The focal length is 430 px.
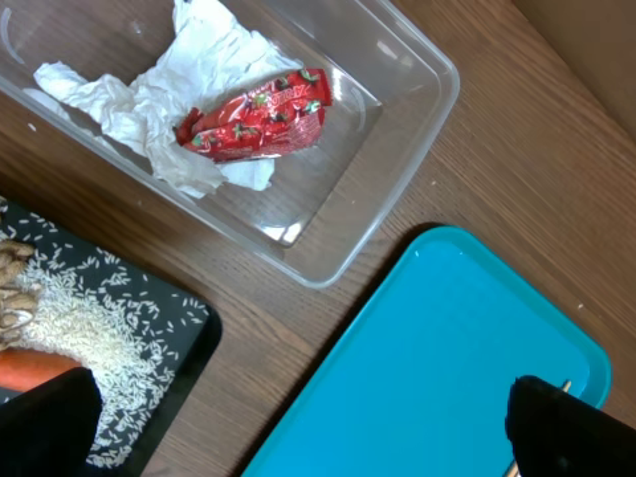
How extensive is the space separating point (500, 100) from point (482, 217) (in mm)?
116

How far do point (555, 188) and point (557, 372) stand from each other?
7.95 inches

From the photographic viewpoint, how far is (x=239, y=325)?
378 mm

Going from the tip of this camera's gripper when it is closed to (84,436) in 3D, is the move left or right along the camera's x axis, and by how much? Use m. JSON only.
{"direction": "left", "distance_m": 0.046}

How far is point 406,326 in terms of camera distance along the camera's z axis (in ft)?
1.379

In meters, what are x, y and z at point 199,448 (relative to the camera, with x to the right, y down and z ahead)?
(-0.107, 0.189, 0.381)

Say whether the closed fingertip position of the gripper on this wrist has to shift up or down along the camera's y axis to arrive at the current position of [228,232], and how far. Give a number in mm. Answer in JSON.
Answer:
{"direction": "up", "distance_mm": 38}

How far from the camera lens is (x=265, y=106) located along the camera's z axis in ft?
0.999

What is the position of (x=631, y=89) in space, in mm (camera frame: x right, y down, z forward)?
(301, -143, 418)

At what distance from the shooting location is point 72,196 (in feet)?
1.085

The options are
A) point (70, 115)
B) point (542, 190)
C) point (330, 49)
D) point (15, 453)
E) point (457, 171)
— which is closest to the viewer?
point (15, 453)

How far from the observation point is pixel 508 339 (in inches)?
17.91

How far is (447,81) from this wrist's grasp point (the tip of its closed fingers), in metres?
0.267

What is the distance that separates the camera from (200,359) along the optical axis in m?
0.363

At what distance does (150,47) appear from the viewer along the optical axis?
332mm

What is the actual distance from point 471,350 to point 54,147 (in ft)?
1.383

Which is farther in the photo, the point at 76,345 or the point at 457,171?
the point at 457,171

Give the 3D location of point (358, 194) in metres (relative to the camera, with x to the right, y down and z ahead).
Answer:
(0.037, -0.040, 0.395)

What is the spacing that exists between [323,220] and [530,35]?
10.85 inches

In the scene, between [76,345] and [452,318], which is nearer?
[76,345]

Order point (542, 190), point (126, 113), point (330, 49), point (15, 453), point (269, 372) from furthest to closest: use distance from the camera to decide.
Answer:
point (542, 190)
point (269, 372)
point (330, 49)
point (126, 113)
point (15, 453)

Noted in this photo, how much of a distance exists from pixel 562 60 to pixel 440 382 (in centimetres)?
34.8

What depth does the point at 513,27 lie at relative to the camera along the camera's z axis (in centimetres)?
41.8

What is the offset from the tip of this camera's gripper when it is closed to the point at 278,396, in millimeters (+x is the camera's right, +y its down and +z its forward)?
(-33, 112, 301)

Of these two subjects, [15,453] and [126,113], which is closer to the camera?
[15,453]

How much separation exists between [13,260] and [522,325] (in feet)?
1.551

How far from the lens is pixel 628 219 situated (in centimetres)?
48.3
